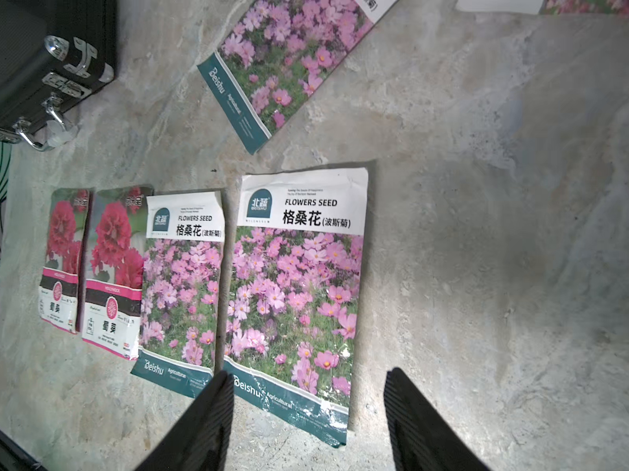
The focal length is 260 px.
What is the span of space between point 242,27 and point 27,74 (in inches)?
10.85

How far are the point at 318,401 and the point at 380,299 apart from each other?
0.079 meters

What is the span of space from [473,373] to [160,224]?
27.9 cm

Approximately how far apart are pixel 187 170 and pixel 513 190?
26.4 centimetres

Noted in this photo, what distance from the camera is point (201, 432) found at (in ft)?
0.238

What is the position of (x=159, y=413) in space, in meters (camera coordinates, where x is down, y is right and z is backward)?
(0.161, -0.152, -0.252)

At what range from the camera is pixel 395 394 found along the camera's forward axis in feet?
0.301

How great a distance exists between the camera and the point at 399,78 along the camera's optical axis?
0.601 feet

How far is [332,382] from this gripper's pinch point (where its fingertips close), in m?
0.097

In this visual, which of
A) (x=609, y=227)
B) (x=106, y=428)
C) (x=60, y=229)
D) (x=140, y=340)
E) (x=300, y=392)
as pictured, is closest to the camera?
(x=609, y=227)

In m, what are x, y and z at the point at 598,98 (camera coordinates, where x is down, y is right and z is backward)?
(-0.066, 0.146, -0.143)

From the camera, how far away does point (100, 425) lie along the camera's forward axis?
0.289 meters

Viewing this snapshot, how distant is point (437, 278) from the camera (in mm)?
165

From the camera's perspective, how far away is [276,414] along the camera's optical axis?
0.197 m

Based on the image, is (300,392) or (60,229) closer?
(300,392)

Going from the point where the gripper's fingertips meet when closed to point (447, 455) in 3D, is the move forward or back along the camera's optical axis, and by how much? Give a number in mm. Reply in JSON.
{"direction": "back", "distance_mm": 32}

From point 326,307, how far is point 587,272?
14.0 centimetres

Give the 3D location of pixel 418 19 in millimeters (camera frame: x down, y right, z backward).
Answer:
(-137, 70, -181)

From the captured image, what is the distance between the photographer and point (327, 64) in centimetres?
20.4

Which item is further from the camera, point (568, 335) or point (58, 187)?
point (58, 187)

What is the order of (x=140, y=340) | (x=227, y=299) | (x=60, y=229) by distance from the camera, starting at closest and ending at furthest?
(x=227, y=299) → (x=140, y=340) → (x=60, y=229)

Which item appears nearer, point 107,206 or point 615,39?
point 615,39

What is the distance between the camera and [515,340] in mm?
149

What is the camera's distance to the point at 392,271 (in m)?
0.176

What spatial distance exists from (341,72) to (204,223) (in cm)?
16.4

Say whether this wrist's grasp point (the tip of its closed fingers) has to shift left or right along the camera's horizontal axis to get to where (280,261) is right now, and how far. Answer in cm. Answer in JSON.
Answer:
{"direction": "left", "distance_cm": 2.2}

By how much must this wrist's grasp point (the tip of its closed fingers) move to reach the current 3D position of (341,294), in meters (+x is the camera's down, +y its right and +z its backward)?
(-0.012, 0.022, -0.087)
